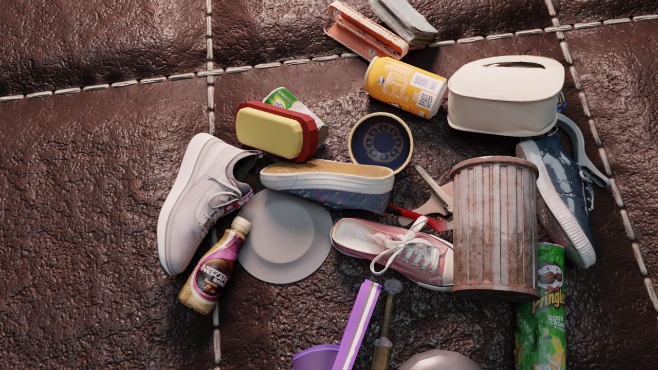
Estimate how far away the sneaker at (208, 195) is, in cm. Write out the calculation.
Edge pixels: (231, 144), (176, 275)
Actual size across the view ≈ 24.1 cm
Size in the image = √((231 − 176)² + (275 − 144)²) = 142 px
Focal length ≈ 470 px
Depth = focal length × actual size / size in the image = 470 × 24.1 / 142 = 79.8 cm
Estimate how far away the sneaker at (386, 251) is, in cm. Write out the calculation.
Edge pixels: (331, 229), (453, 262)
Actual size across the view ≈ 20.4 cm
Size in the image = √((453 − 331)² + (262 − 229)²) = 126 px
Depth = focal length × actual size / size in the image = 470 × 20.4 / 126 = 76.1 cm
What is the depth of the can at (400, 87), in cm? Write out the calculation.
Edge pixels: (366, 71), (441, 100)
Actual size across the view ≈ 15.0 cm
Size in the image = √((441 − 366)² + (100 − 71)²) = 80 px
Depth = focal length × actual size / size in the image = 470 × 15.0 / 80 = 88.1 cm
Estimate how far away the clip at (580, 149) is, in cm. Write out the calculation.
Edge pixels: (559, 113), (601, 186)
Actual size across the view ≈ 14.9 cm
Size in the image = √((601 − 559)² + (186 − 113)²) = 84 px
Depth = focal length × actual size / size in the image = 470 × 14.9 / 84 = 83.4 cm
